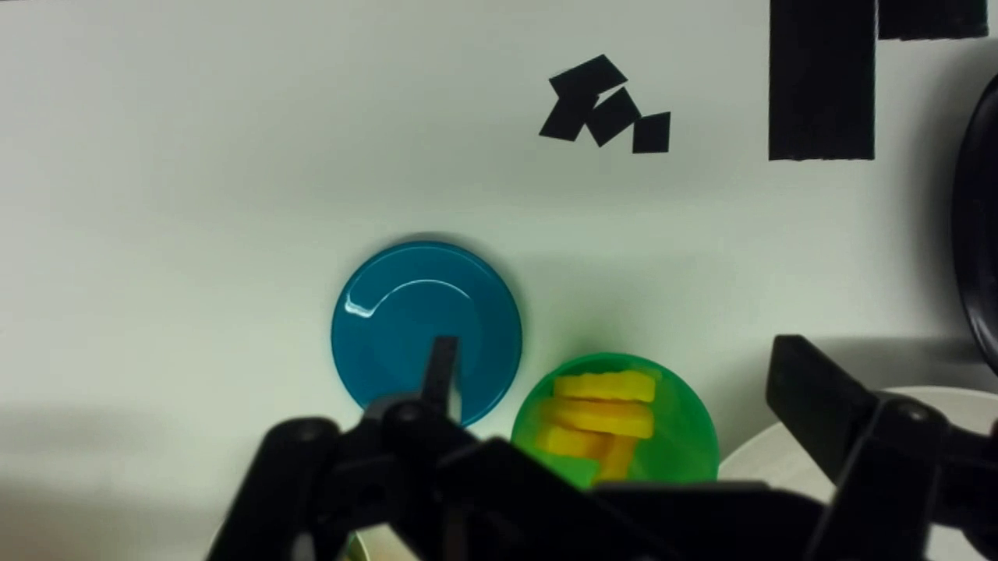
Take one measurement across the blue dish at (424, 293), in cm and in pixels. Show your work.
Real size ≈ 9.9 cm
Edge pixels: (333, 312), (521, 346)
Size in the image = √((521 - 333)² + (346 - 312)²) = 191 px
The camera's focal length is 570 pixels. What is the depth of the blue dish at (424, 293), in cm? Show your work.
Depth = focal length · real size / size in the image = 570 · 9.9 / 191 = 29.5 cm
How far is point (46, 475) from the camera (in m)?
0.318
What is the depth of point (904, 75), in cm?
27.4
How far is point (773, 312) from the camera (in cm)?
28.3
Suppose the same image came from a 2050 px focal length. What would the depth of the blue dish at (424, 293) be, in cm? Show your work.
Depth = focal length · real size / size in the image = 2050 · 9.9 / 191 = 106.3 cm
